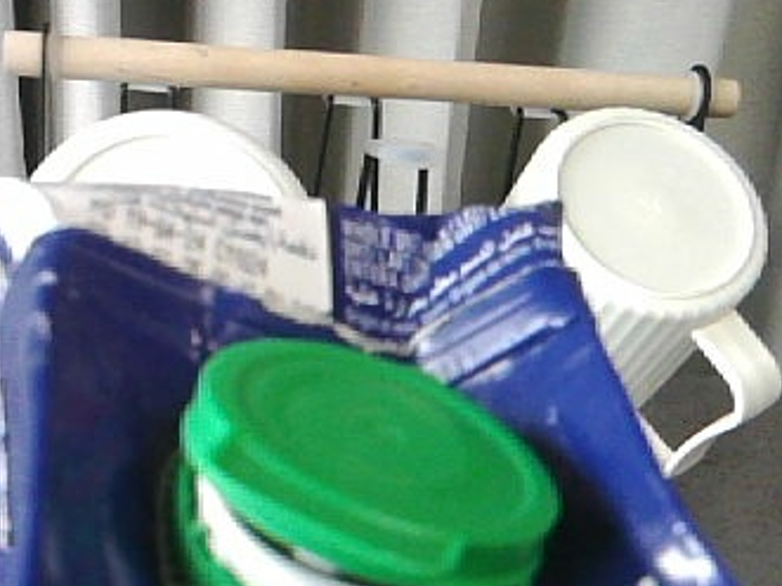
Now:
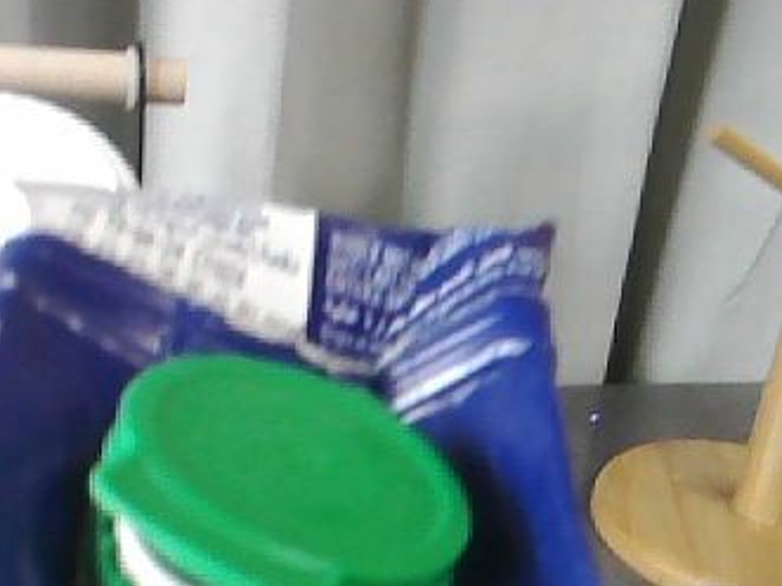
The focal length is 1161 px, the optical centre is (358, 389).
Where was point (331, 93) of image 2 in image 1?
hidden
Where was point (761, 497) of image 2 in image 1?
out of view
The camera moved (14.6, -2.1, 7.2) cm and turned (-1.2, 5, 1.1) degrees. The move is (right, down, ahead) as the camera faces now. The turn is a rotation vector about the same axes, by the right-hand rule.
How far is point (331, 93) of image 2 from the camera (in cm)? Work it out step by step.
In image 1: hidden, so can't triangulate
Depth by eye ≈ 54.2 cm
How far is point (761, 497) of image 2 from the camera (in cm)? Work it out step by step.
In image 1: out of view, so can't triangulate
Depth by eye ≈ 46.5 cm
